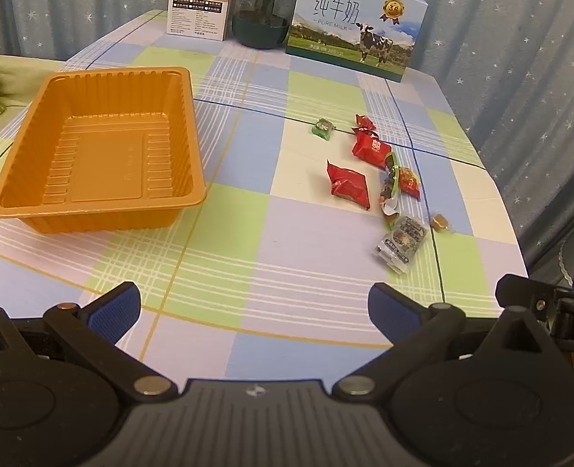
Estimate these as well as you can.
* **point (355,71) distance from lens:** 70 centimetres
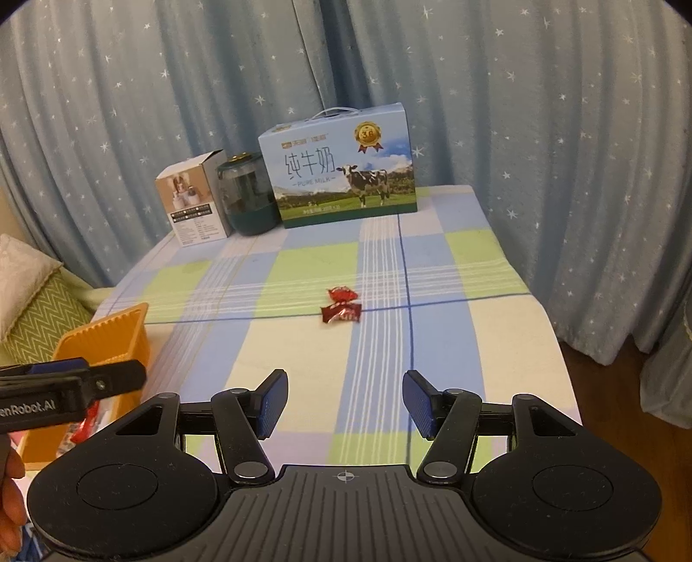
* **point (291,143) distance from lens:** 54 centimetres
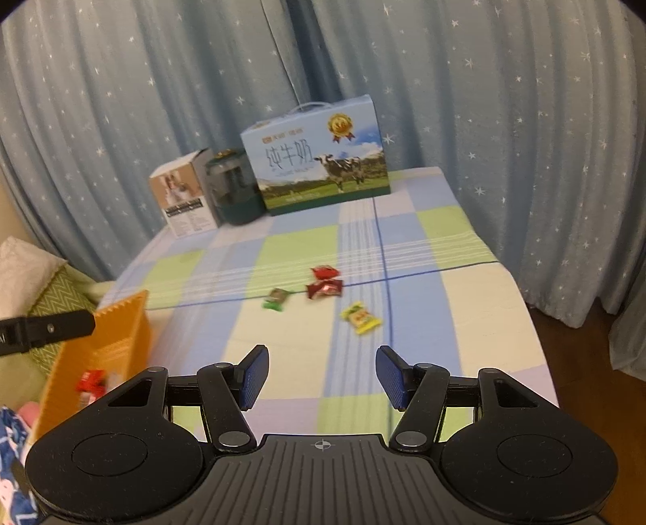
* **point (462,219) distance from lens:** 48 centimetres
